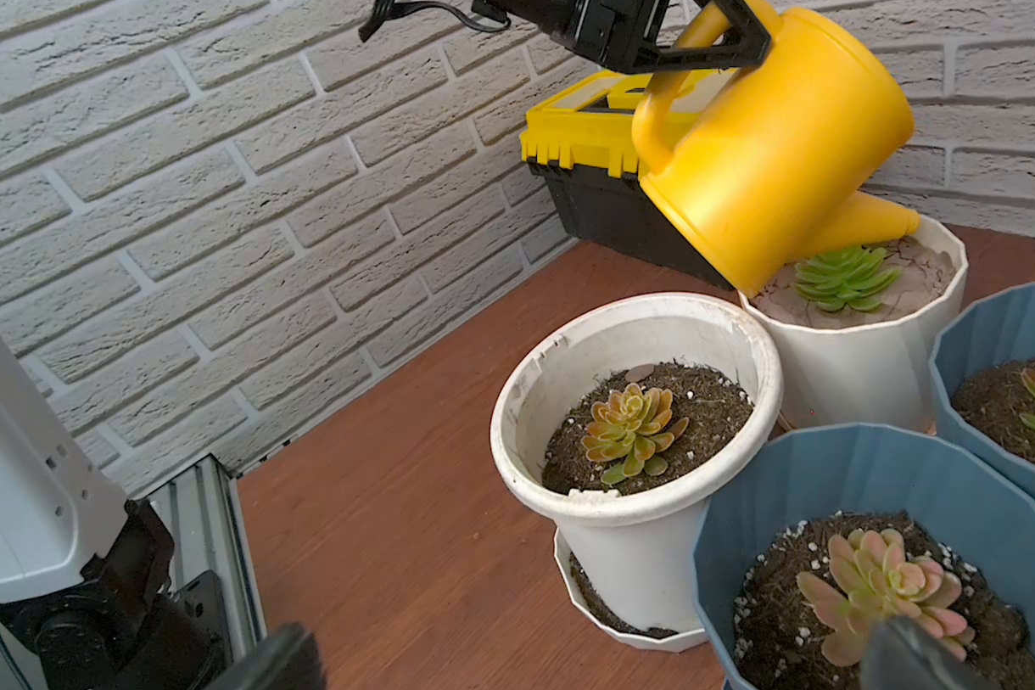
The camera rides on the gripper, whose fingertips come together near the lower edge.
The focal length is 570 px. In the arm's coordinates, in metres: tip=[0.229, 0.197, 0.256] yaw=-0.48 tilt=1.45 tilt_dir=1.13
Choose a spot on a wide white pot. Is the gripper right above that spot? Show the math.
Wide white pot: pixel (640, 551)
Where the gripper would land: below the image
Offset right in the image ≈ -0.031 m
Offset up in the image ≈ 0.133 m
Image right, in the arm's axes = (cos(yaw), sin(yaw)) = (cos(-0.48), sin(-0.48)) = (0.887, -0.462)
Image up, in the arm's axes = (-sin(yaw), cos(yaw)) = (0.462, 0.887)
Move = offset right × image right + offset up × image up = -0.031 × (0.887, -0.462) + 0.133 × (0.462, 0.887) = (0.034, 0.132) m
Goal = tip + move = (0.229, 0.197) + (0.034, 0.132) = (0.263, 0.329) m
Length of the move = √(0.034² + 0.132²) = 0.136 m
Lined up (within 0.02 m)? 0.136 ≥ 0.02, so no
